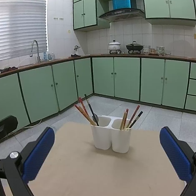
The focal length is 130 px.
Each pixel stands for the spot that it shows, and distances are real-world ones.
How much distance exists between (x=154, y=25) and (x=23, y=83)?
2259 mm

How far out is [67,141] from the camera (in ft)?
1.823

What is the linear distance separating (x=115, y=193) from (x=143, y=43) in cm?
234.9

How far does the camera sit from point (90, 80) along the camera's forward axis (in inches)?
94.47

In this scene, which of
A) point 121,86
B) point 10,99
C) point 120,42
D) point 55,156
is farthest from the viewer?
point 120,42

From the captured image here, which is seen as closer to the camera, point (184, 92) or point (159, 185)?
point (159, 185)

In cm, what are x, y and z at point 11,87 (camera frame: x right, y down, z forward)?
(-102.1, -10.9, 125.7)

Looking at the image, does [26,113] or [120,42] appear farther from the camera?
[120,42]

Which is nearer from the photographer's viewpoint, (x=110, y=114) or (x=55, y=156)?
(x=55, y=156)

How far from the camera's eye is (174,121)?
1428 millimetres

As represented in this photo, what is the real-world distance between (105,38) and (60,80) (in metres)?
1.441

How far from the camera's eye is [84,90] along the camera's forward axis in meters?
2.298

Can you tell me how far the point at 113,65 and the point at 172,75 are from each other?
947 mm

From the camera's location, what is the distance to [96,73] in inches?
91.79

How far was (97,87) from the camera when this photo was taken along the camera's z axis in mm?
2429

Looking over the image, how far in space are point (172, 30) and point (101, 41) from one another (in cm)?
153.2

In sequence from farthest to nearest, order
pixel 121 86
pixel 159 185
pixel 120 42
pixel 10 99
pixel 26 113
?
pixel 120 42 → pixel 121 86 → pixel 26 113 → pixel 10 99 → pixel 159 185

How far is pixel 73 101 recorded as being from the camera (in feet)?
6.844

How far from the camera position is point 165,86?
1656 mm

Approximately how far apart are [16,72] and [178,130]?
6.589 feet

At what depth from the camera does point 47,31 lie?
1981mm

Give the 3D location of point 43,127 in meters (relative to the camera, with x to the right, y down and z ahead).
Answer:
(-0.729, 0.393, 1.565)

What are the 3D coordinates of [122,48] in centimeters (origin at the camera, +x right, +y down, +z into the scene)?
(48.4, -98.2, 239.3)
